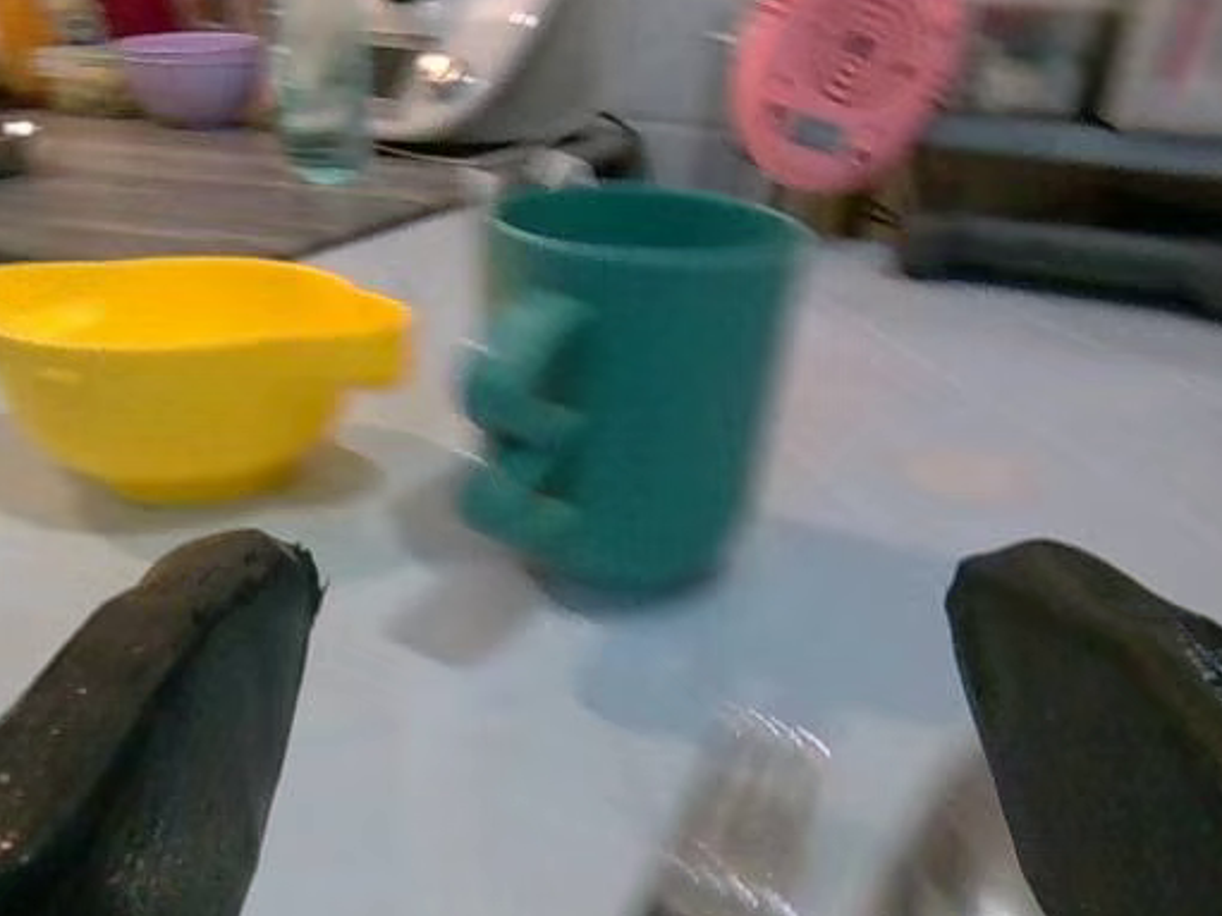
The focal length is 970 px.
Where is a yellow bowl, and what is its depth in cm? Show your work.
Pixel: (178, 379)
Edge pixels: (1, 380), (395, 380)
Apparent span = 395 − 1 = 394 px
Physical span ≈ 10.6 cm
Distance from the camera = focal length × physical span / apparent span = 970 × 10.6 / 394 = 26.1 cm
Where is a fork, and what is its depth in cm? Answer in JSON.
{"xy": [721, 905], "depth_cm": 16.6}
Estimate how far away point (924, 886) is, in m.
0.158
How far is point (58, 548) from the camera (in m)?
0.272
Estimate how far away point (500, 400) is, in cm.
19.9
